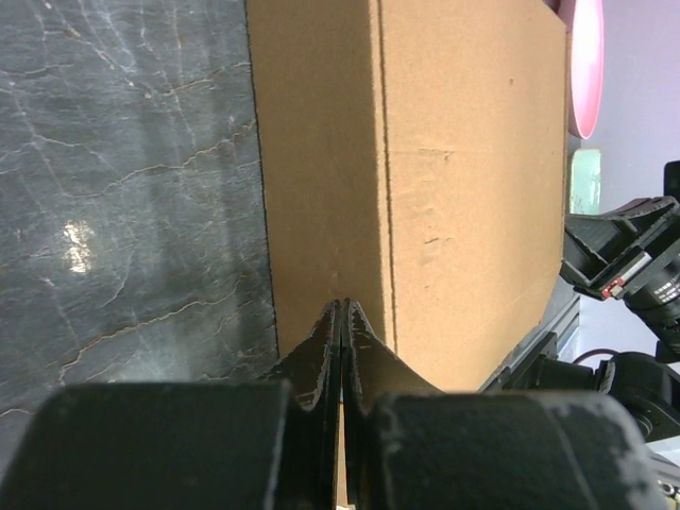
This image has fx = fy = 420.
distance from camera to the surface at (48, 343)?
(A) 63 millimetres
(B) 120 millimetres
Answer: (B)
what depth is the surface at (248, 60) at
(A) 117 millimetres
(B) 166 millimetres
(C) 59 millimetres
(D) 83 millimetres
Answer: (B)
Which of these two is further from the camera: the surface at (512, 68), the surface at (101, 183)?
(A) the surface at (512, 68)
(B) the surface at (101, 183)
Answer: (A)
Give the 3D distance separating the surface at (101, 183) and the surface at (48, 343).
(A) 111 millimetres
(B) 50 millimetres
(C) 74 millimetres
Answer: (B)
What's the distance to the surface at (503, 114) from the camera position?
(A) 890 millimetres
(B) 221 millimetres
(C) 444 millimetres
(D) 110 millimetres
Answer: (B)
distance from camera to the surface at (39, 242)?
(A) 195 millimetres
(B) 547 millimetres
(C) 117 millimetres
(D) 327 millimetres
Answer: (C)
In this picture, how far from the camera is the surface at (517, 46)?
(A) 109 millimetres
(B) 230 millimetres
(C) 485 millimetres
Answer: (B)
